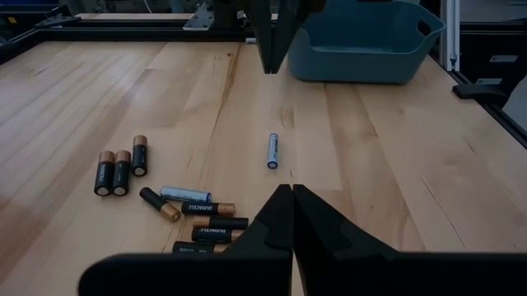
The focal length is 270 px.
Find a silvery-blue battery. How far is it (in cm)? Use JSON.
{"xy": [170, 193], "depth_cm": 22.4}
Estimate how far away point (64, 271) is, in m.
0.18
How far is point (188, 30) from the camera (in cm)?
49.6
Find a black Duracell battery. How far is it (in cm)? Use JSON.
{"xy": [104, 167], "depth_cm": 24.1}
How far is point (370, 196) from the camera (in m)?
0.23
